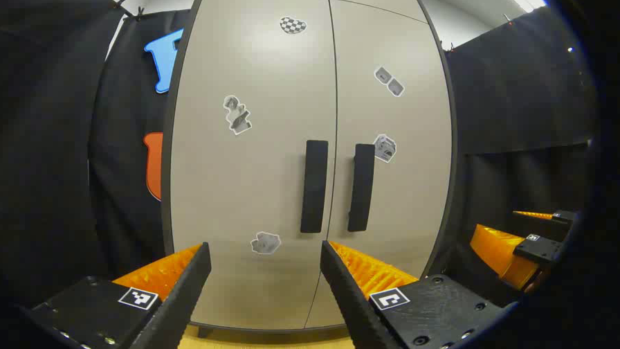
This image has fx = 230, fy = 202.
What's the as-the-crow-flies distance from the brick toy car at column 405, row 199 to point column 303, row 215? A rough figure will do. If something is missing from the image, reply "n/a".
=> n/a
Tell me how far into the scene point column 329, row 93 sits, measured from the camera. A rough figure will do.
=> 31 cm
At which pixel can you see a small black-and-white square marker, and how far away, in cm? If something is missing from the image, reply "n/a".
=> column 138, row 297, 6 cm
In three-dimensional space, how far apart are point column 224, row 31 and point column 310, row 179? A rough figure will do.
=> 29 cm
